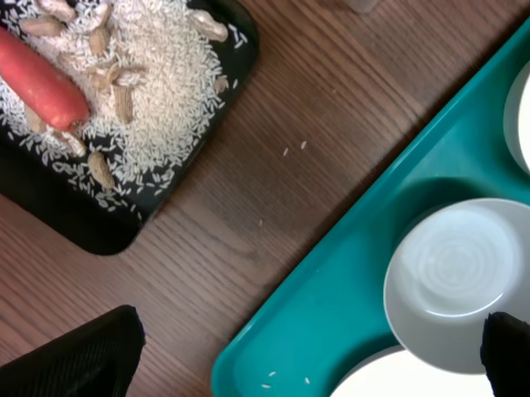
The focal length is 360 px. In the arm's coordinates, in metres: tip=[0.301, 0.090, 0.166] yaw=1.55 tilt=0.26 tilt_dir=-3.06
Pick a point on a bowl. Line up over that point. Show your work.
Bowl: pixel (483, 260)
Spot straight below the gripper: (319, 198)
Error right in the image ≈ 0.122 m
Error up in the image ≈ -0.043 m
Image right, in the arm's axes = (cos(yaw), sin(yaw)) = (cos(1.55), sin(1.55)) = (0.021, 1.000)
Image up, in the arm's axes = (-sin(yaw), cos(yaw)) = (-1.000, 0.021)
Move = error right × image right + error up × image up = 0.122 × (0.021, 1.000) + (-0.043) × (-1.000, 0.021) = (0.046, 0.121) m
Target = tip + move = (0.301, 0.090) + (0.046, 0.121) = (0.347, 0.211) m
Distance to move = √(0.046² + 0.121²) = 0.129 m
Lined up already (within 0.02 m)? 0.129 ≥ 0.02, so no
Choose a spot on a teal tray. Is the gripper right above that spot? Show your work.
Teal tray: pixel (318, 329)
Spot straight below the gripper: (319, 198)
Error right in the image ≈ 0.001 m
Error up in the image ≈ -0.106 m
Image right, in the arm's axes = (cos(yaw), sin(yaw)) = (cos(1.55), sin(1.55)) = (0.021, 1.000)
Image up, in the arm's axes = (-sin(yaw), cos(yaw)) = (-1.000, 0.021)
Move = error right × image right + error up × image up = 0.001 × (0.021, 1.000) + (-0.106) × (-1.000, 0.021) = (0.106, -0.001) m
Target = tip + move = (0.301, 0.090) + (0.106, -0.001) = (0.407, 0.089) m
Distance to move = √(0.106² + (-0.001)²) = 0.106 m
Lined up (within 0.02 m)? 0.106 ≥ 0.02, so no
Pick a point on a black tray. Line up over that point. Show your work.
Black tray: pixel (103, 231)
Spot straight below the gripper: (319, 198)
Error right in the image ≈ -0.158 m
Error up in the image ≈ -0.024 m
Image right, in the arm's axes = (cos(yaw), sin(yaw)) = (cos(1.55), sin(1.55)) = (0.021, 1.000)
Image up, in the arm's axes = (-sin(yaw), cos(yaw)) = (-1.000, 0.021)
Move = error right × image right + error up × image up = -0.158 × (0.021, 1.000) + (-0.024) × (-1.000, 0.021) = (0.021, -0.159) m
Target = tip + move = (0.301, 0.090) + (0.021, -0.159) = (0.322, -0.069) m
Distance to move = √(0.021² + (-0.159)²) = 0.160 m
Lined up already (within 0.02 m)? 0.160 ≥ 0.02, so no
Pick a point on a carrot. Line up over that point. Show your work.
Carrot: pixel (41, 84)
Spot straight below the gripper: (319, 198)
Error right in the image ≈ -0.177 m
Error up in the image ≈ 0.077 m
Image right, in the arm's axes = (cos(yaw), sin(yaw)) = (cos(1.55), sin(1.55)) = (0.021, 1.000)
Image up, in the arm's axes = (-sin(yaw), cos(yaw)) = (-1.000, 0.021)
Move = error right × image right + error up × image up = -0.177 × (0.021, 1.000) + 0.077 × (-1.000, 0.021) = (-0.081, -0.175) m
Target = tip + move = (0.301, 0.090) + (-0.081, -0.175) = (0.220, -0.085) m
Distance to move = √((-0.081)² + (-0.175)²) = 0.193 m
Lined up already (within 0.02 m)? 0.193 ≥ 0.02, so no
